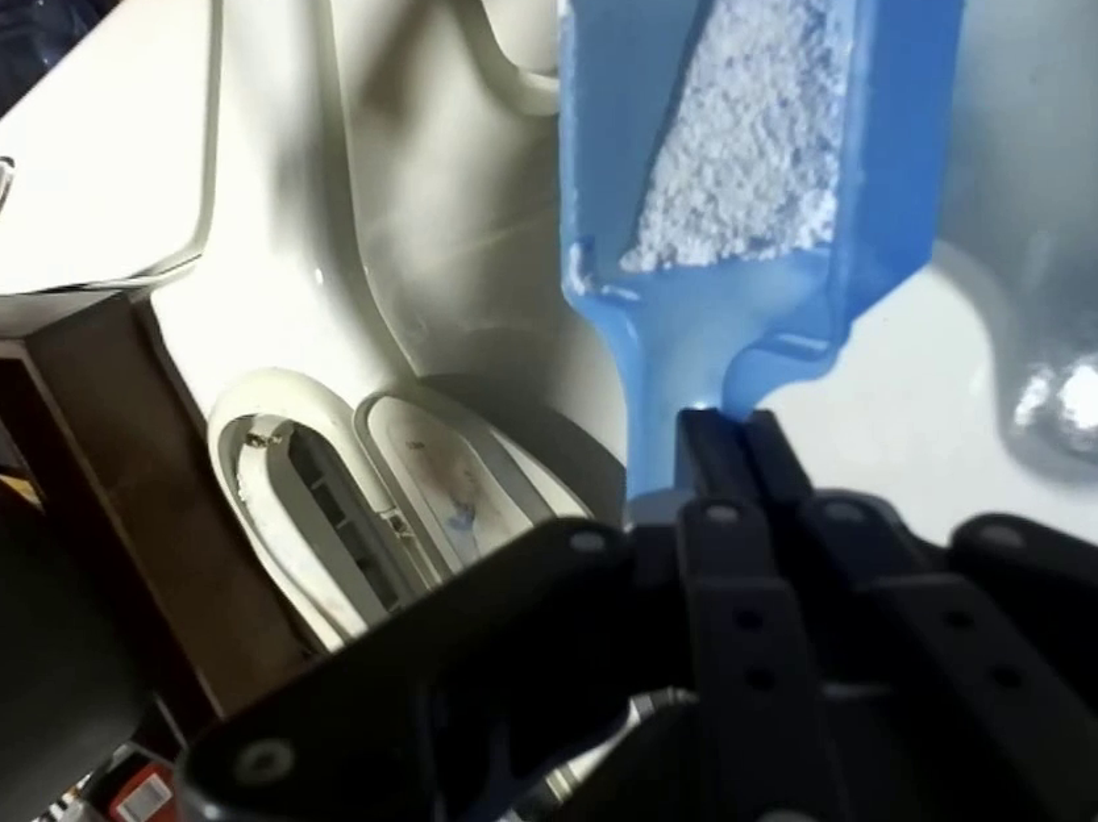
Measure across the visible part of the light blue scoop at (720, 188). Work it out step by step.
True span ≈ 6.6 cm
Edge pixels: (560, 188), (940, 188)
Span in the image = 940 - 560 = 380 px
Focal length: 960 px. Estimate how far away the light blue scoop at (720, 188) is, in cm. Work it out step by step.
Distance = focal length × true span / span in the image = 960 × 6.6 / 380 = 16.7 cm
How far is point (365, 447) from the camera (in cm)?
37.4
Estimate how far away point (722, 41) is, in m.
0.17
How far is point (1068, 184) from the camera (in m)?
0.20
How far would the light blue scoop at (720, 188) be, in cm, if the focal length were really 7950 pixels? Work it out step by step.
Distance = focal length × true span / span in the image = 7950 × 6.6 / 380 = 138.1 cm
